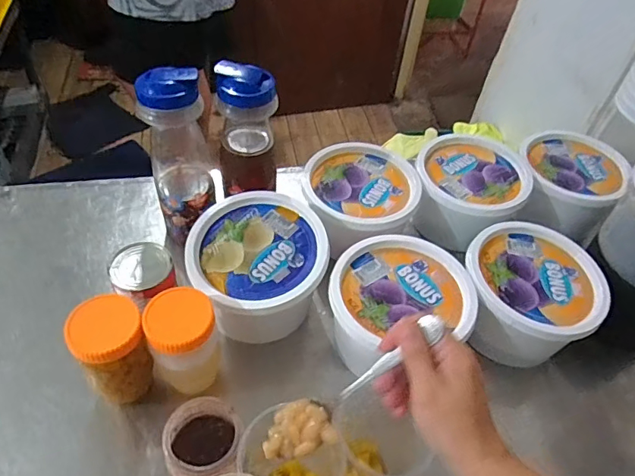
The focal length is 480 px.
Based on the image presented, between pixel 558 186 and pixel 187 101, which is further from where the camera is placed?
pixel 558 186

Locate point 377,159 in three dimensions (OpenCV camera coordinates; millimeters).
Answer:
(95, -125, 763)

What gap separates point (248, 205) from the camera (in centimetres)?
64.5

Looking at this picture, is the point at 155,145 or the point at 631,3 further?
the point at 631,3

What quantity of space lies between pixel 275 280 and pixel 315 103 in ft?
7.210

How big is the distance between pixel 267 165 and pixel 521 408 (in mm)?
473

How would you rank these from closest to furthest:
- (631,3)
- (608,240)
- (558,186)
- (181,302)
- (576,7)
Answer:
(181,302), (608,240), (558,186), (631,3), (576,7)

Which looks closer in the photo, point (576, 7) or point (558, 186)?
point (558, 186)

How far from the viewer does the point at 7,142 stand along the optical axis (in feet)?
7.378

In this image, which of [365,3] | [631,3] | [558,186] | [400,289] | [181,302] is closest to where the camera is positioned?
[181,302]

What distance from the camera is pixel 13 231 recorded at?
736 millimetres

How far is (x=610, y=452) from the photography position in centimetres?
61.9

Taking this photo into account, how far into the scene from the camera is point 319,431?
0.402 metres

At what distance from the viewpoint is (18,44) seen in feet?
7.458

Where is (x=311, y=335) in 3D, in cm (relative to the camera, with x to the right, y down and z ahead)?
(-0.9, 14.2, 70.2)

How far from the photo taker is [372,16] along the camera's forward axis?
7.862 ft

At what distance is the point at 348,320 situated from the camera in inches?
21.33

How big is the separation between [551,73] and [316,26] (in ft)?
4.224

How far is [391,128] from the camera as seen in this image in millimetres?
2827

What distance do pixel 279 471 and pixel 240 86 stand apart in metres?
0.446

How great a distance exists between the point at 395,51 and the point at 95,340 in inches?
98.41

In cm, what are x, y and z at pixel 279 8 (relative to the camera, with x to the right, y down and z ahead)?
(-17.2, -104.2, 218.0)

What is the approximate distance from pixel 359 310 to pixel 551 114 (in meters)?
1.142
